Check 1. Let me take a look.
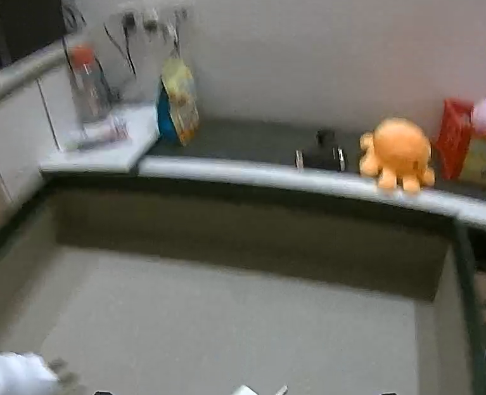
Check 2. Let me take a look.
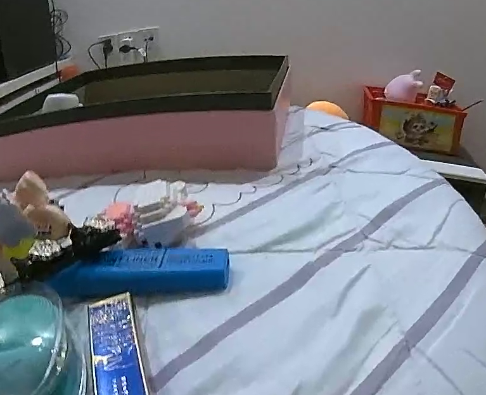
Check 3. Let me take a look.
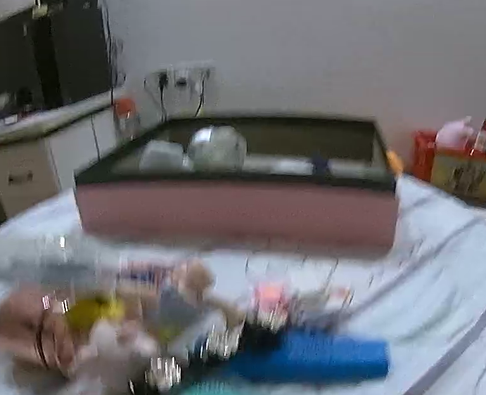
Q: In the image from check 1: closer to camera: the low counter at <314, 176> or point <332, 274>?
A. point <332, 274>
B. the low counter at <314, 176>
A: A
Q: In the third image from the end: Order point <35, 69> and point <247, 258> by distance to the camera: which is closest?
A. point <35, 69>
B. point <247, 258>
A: B
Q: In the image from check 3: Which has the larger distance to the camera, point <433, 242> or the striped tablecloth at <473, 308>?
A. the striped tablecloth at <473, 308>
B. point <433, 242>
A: B
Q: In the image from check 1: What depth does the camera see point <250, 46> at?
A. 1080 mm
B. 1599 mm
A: A
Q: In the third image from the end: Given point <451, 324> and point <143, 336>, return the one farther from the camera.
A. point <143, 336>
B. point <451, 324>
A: A
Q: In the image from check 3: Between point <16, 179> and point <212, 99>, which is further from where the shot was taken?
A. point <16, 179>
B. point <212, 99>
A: B
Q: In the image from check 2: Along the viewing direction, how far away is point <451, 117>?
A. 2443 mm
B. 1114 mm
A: B
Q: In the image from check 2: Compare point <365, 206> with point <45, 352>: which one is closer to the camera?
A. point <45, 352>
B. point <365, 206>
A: A
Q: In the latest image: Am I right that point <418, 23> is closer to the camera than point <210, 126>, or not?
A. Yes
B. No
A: B
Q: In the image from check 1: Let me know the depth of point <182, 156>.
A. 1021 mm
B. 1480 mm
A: A
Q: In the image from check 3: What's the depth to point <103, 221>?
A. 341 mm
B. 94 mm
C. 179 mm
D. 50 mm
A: A
